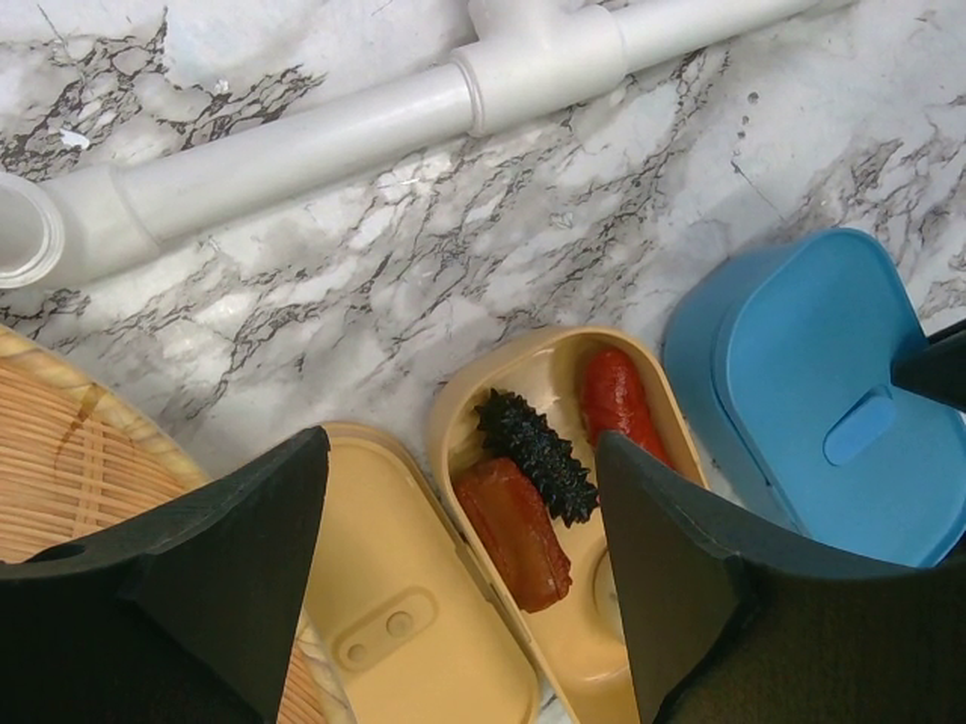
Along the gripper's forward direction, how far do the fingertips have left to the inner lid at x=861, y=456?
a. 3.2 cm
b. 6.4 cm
b
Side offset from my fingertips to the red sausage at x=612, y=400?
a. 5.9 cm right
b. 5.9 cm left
a
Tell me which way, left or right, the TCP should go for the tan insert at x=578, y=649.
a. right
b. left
a
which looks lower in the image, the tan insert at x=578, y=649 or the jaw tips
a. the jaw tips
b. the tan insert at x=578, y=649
b
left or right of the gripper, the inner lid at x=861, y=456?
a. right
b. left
a
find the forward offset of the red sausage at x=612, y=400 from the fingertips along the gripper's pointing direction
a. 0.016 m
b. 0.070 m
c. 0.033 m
b
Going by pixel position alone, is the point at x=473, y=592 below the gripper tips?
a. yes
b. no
a
